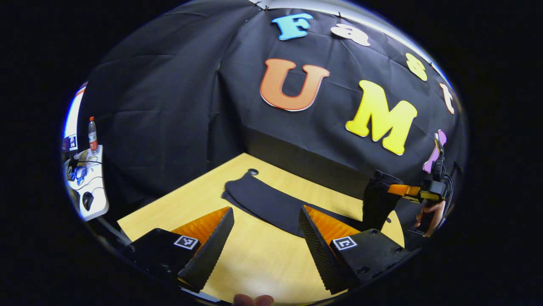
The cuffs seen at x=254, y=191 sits 18.9 in from the camera.
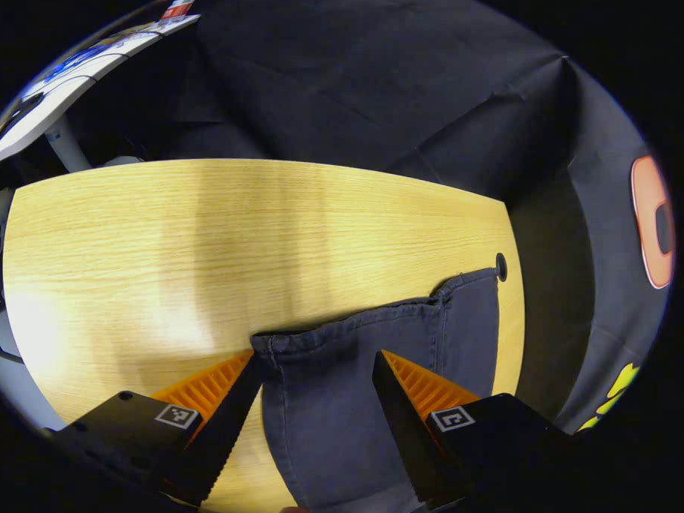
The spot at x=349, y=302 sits 7.0 in from the camera.
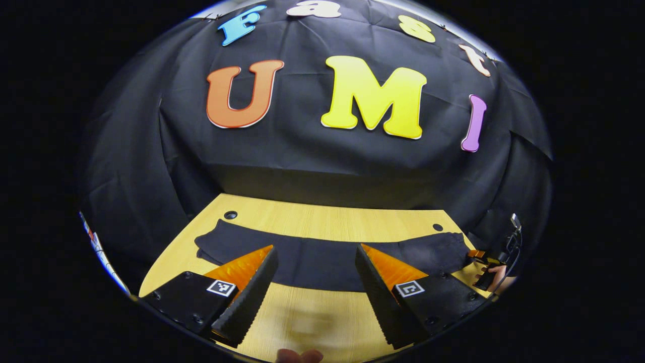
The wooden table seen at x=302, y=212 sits 23.3 in from the camera.
